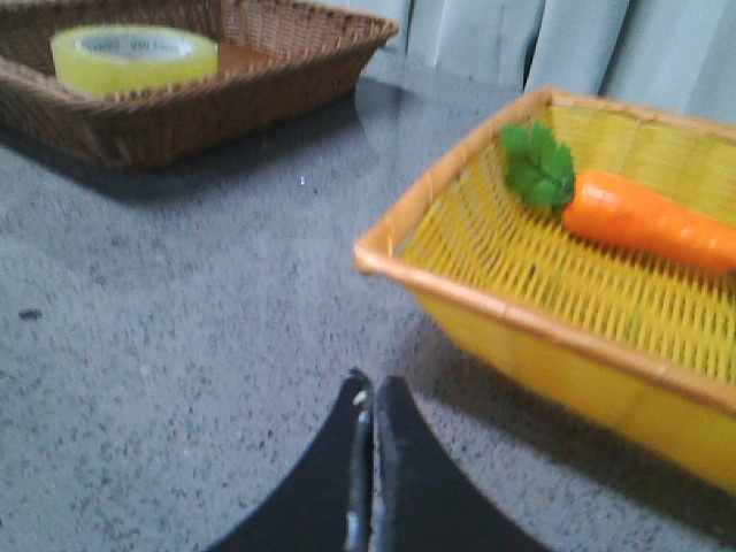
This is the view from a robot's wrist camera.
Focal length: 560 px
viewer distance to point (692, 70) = 54.6 centimeters.
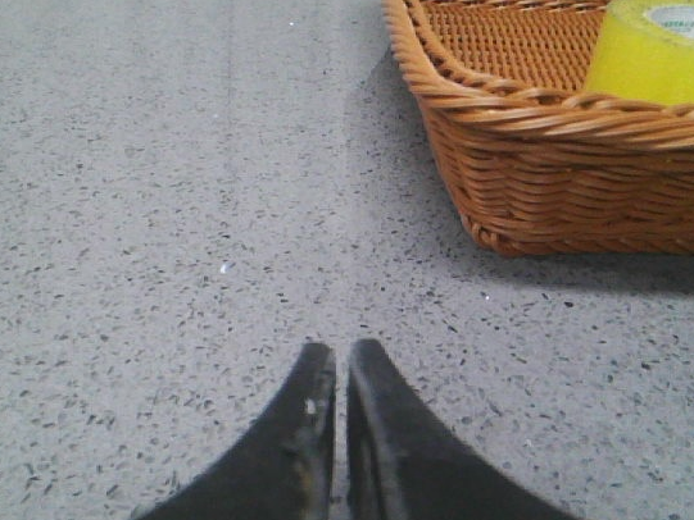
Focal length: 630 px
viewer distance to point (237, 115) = 30.6 centimeters.
